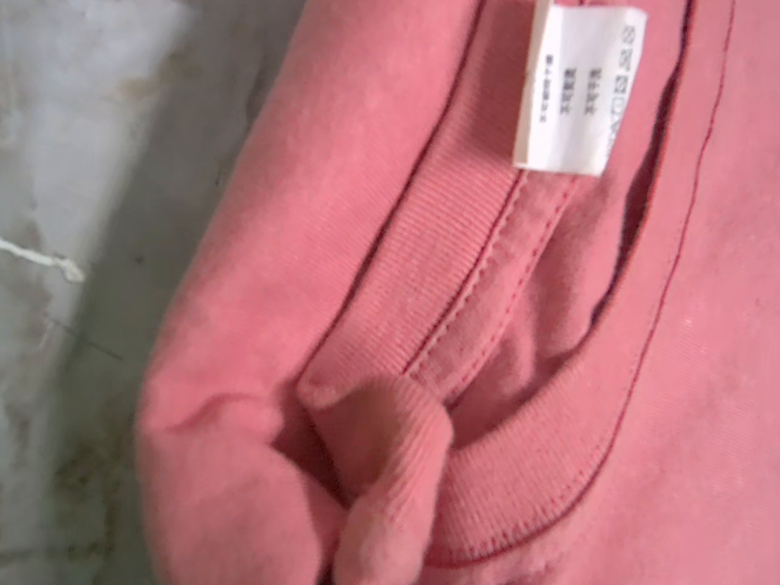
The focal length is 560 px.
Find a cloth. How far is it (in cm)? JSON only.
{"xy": [584, 405], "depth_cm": 10.3}
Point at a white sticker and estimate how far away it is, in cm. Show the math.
Pixel: (584, 56)
Endpoints: (526, 71), (630, 89)
Apparent span = sqrt((630 - 526)^2 + (89 - 71)^2) = 106 px
True span: about 1.9 cm
Distance = focal length * true span / apparent span = 560 * 1.9 / 106 = 10.0 cm
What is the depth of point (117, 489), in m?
0.096
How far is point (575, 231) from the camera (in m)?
0.105
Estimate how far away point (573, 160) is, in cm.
9.9
